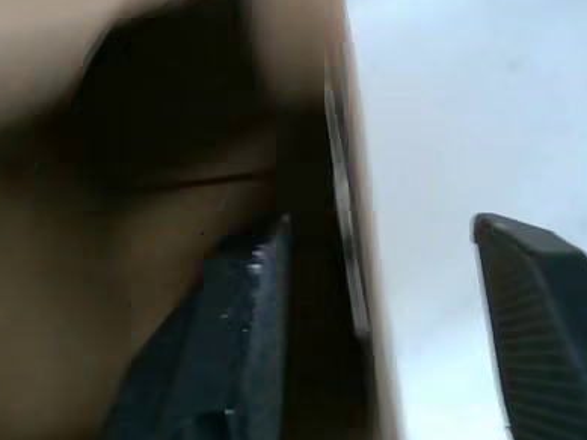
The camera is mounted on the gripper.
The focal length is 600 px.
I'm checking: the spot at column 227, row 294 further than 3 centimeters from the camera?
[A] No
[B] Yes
[B]
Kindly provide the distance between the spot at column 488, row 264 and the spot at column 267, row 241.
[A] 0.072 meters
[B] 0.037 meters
[B]
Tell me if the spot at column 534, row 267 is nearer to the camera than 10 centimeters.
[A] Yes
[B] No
[A]
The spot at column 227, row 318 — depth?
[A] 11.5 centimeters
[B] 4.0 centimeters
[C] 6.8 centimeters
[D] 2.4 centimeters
[C]
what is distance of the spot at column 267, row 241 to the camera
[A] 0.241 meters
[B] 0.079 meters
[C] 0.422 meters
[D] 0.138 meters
[B]
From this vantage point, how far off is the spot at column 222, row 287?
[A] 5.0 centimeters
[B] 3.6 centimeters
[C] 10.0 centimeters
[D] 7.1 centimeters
[D]
